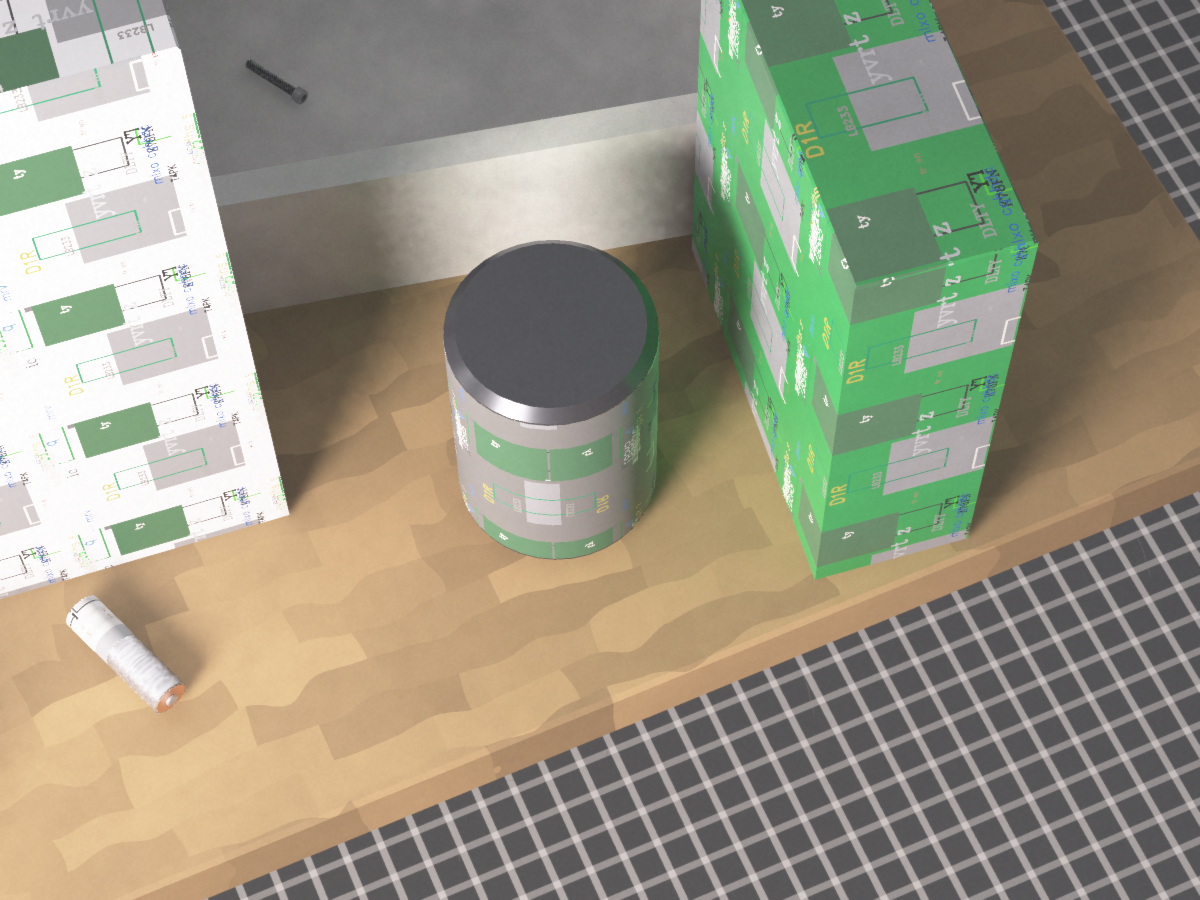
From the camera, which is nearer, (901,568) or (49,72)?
(49,72)

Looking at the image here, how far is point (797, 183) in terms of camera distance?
0.870 meters

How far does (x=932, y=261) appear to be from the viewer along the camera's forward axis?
2.743ft

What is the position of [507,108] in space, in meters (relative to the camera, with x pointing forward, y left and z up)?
(1.109, 0.038, 0.138)

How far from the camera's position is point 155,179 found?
820mm

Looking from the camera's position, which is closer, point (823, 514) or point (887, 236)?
point (887, 236)

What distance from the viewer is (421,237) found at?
1.045 metres

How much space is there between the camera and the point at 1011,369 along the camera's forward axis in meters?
1.051

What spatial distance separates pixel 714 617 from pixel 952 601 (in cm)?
107.5

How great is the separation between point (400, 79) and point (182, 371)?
0.244 meters

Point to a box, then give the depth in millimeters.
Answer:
(858,263), 836 millimeters

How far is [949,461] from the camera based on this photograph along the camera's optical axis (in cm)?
95.4

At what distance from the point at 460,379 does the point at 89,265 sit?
5.55 inches

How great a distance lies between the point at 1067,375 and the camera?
1050 millimetres

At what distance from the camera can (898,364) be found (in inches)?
34.71

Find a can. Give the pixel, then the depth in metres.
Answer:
[554,397], 0.920 metres

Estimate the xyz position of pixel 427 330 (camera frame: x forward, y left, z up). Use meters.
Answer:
(1.062, 0.067, 0.046)

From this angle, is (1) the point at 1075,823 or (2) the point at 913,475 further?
(1) the point at 1075,823

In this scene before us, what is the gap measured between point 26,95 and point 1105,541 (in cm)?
142.6
